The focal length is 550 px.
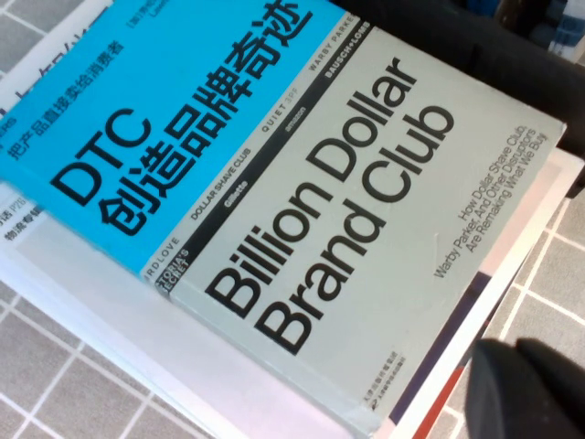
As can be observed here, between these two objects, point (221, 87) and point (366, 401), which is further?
point (221, 87)

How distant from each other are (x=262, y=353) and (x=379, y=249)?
71mm

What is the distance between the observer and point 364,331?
0.241 m

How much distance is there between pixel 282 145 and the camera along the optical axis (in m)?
0.274

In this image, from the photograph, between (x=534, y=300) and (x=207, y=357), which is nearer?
(x=207, y=357)

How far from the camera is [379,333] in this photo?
241 mm

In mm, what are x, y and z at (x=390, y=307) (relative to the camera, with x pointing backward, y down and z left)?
(-244, 33, -45)

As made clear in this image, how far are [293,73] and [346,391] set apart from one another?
6.29 inches

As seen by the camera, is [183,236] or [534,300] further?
[534,300]

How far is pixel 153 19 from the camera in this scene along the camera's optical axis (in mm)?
300

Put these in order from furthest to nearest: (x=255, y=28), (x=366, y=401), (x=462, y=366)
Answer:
(x=255, y=28) → (x=462, y=366) → (x=366, y=401)

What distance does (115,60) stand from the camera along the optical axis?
293 mm

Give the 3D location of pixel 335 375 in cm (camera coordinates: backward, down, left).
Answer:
(-23.5, 6.1, -2.0)

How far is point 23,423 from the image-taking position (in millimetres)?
297

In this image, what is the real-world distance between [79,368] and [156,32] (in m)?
0.186

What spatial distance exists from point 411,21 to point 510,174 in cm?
9.3

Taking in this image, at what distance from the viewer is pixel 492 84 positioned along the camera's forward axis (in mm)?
285

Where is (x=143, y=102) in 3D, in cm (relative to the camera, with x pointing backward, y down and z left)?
(-28.4, -6.6, 7.4)

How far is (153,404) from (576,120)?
25.9 cm

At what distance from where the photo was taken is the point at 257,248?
256 mm

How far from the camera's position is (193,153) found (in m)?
0.273

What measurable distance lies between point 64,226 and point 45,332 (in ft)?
0.223

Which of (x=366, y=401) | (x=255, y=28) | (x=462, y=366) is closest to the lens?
(x=366, y=401)
